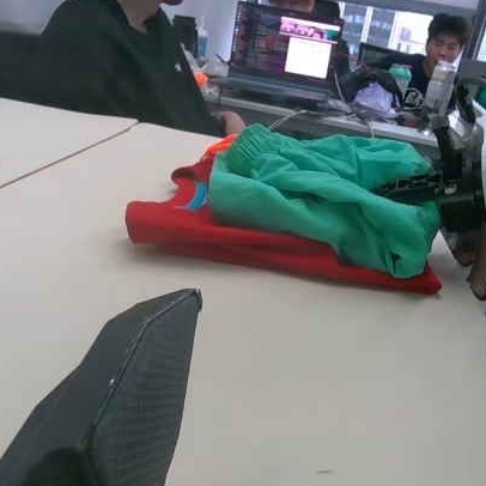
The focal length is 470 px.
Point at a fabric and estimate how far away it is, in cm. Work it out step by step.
Location: (278, 183)
Endpoints: (219, 156), (439, 221)
Apparent size = √((439 - 219)² + (221 - 156)²) = 229 px
Actual size ≈ 18.9 cm
Depth = focal length · actual size / apparent size = 470 · 18.9 / 229 = 38.8 cm
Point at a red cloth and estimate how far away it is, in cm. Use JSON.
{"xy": [182, 229], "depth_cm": 32.2}
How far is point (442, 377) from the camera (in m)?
0.26
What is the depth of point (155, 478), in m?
0.07
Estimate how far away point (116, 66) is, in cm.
87.0
